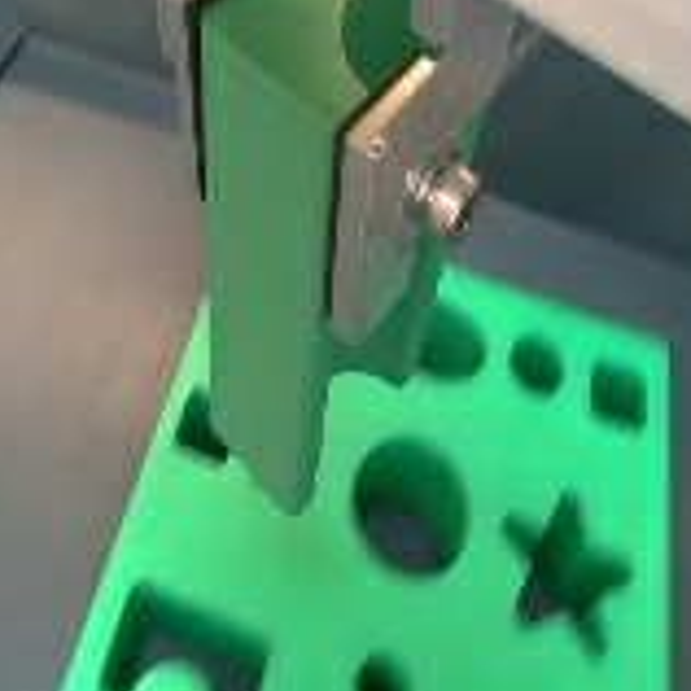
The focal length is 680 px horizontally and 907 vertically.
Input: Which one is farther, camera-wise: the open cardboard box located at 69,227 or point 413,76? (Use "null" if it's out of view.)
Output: null
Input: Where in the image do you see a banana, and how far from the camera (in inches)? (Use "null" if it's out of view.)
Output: null
